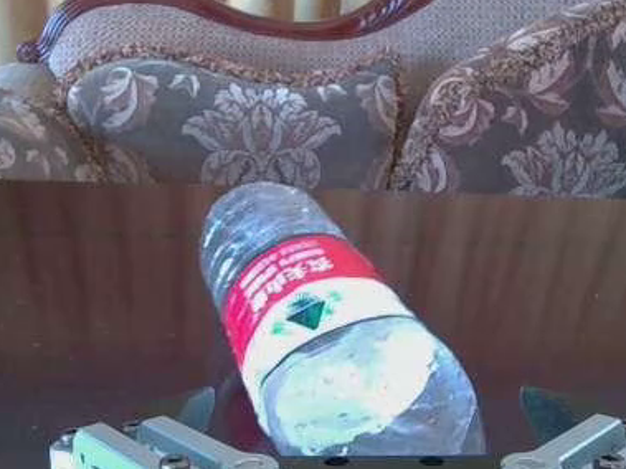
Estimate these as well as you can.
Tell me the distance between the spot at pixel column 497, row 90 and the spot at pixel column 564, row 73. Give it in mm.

145

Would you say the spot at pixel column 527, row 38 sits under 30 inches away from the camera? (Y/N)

N

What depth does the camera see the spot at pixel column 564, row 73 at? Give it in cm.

134.3

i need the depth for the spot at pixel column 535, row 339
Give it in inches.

12.2

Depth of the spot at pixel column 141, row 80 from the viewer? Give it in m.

1.292

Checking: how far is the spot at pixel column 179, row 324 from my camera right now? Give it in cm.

30.7

